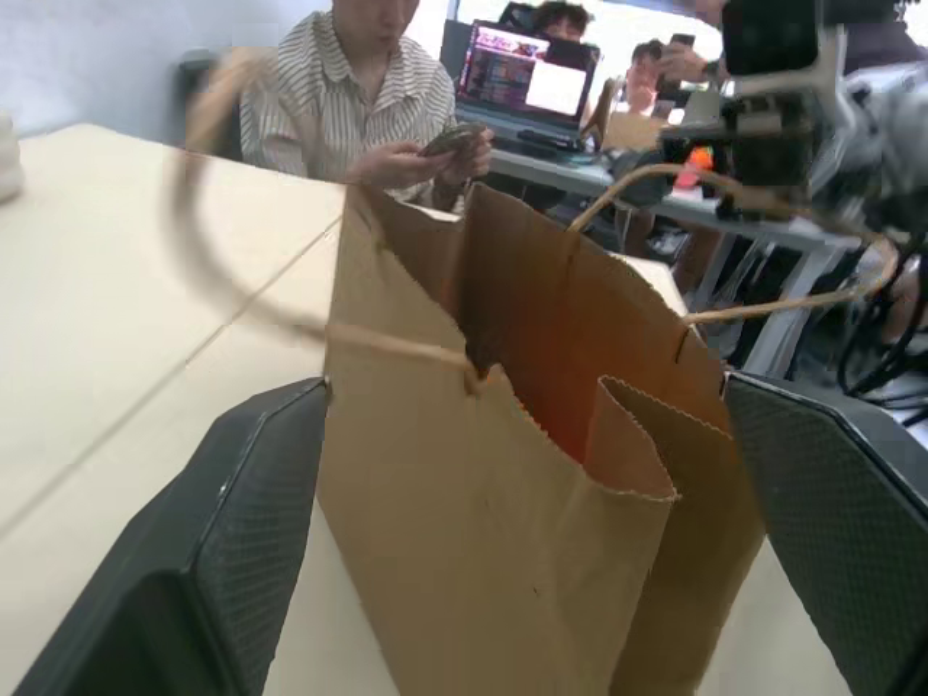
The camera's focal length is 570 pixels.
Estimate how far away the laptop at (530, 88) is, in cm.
142.0
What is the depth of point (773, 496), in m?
0.087
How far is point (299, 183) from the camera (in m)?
0.811
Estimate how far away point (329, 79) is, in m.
0.964
